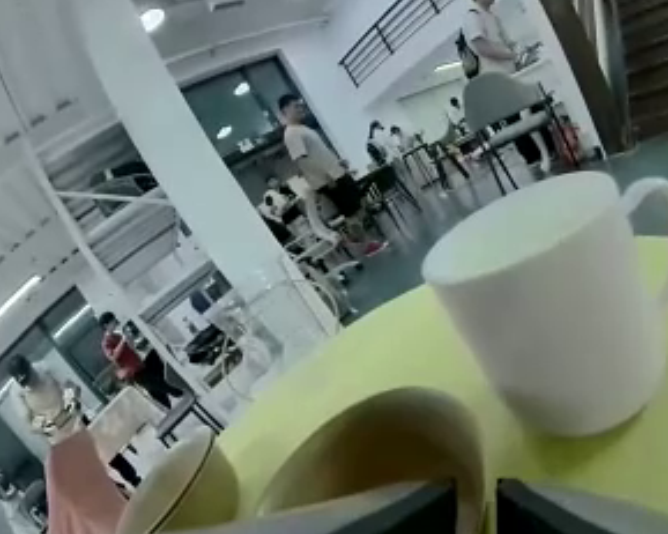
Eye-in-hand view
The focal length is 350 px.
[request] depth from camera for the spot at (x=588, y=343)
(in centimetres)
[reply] 9.6 centimetres
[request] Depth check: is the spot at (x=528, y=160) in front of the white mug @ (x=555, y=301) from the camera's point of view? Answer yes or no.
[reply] no
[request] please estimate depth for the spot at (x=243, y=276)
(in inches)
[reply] 68.8 inches
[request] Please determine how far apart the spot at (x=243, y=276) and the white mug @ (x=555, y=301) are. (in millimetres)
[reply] 1723 millimetres
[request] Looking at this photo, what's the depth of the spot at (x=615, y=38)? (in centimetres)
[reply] 196.1 centimetres
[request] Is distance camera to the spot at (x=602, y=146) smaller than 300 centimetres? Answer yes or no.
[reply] yes
